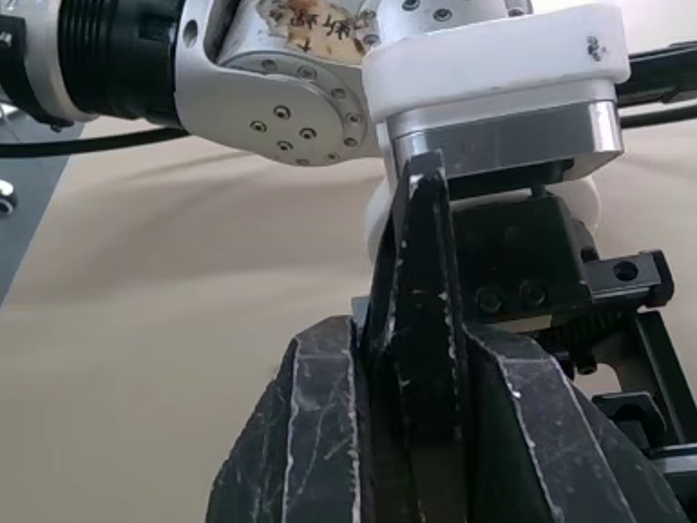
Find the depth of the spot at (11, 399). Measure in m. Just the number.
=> 0.230
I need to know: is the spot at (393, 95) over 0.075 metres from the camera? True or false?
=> true
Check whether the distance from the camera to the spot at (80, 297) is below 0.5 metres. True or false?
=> true
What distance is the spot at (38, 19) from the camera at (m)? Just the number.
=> 0.219
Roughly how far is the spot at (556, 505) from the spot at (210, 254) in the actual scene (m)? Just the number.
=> 0.224
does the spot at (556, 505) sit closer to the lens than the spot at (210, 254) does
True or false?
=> true
